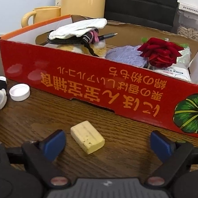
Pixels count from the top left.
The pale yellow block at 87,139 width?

That'd be about 2.3 centimeters.

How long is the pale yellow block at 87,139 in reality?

3.3 centimeters.

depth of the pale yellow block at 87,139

Approximately 15.0 centimeters.

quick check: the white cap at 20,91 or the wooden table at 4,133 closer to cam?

That's the wooden table.

